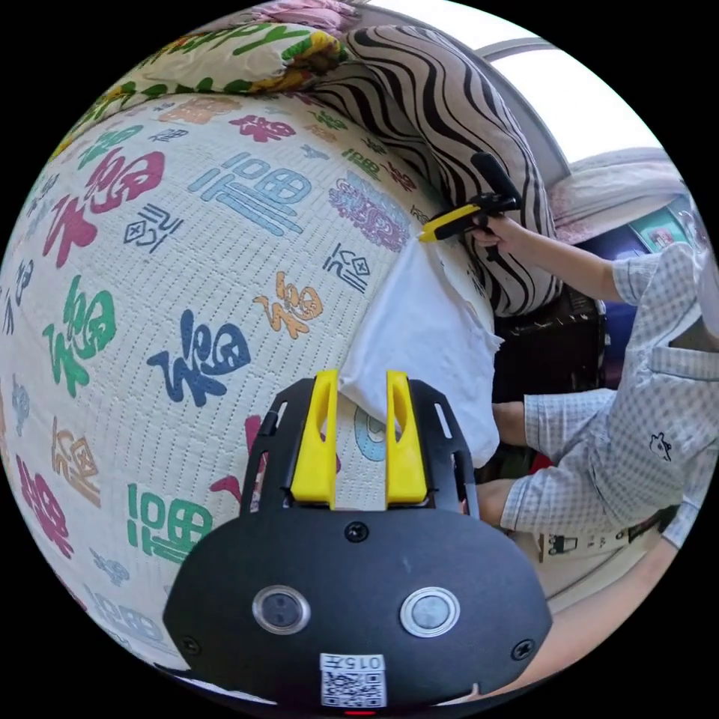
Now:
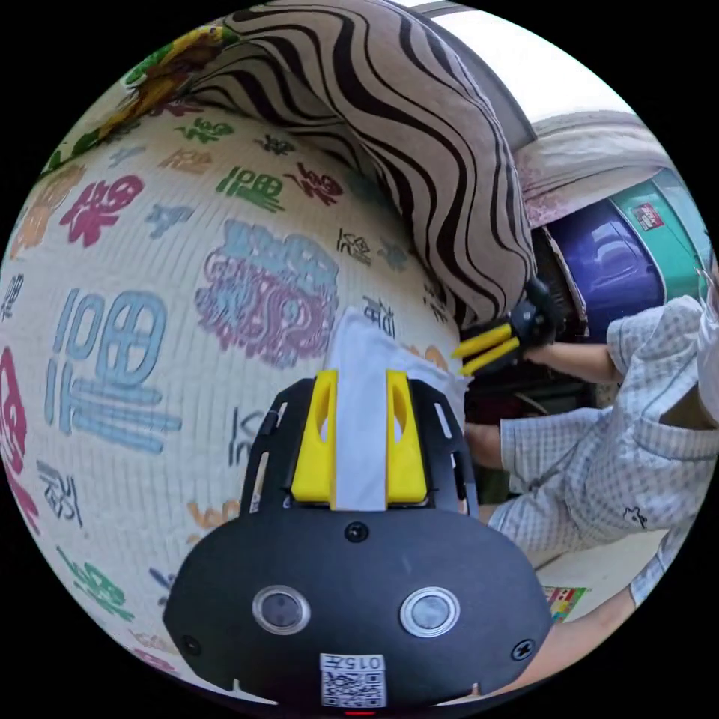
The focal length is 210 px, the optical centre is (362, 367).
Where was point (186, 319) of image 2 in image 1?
[322, 195]
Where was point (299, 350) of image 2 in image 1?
[383, 242]
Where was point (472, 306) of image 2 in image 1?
[506, 289]
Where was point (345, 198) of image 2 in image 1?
[417, 192]
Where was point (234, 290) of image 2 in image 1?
[351, 198]
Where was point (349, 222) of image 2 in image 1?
[419, 204]
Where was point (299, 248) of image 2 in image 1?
[388, 200]
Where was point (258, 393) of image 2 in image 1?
[355, 244]
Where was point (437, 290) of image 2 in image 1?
[478, 273]
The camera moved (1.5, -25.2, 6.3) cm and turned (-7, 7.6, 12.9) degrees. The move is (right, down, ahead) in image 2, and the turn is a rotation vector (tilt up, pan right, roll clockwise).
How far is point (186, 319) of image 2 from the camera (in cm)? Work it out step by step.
Same point in image 1: (322, 195)
Lens distortion: too large to triangulate
Depth ≈ 17.3 cm
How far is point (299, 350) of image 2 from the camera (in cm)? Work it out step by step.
Same point in image 1: (383, 242)
Lens distortion: too large to triangulate
Depth ≈ 25.6 cm
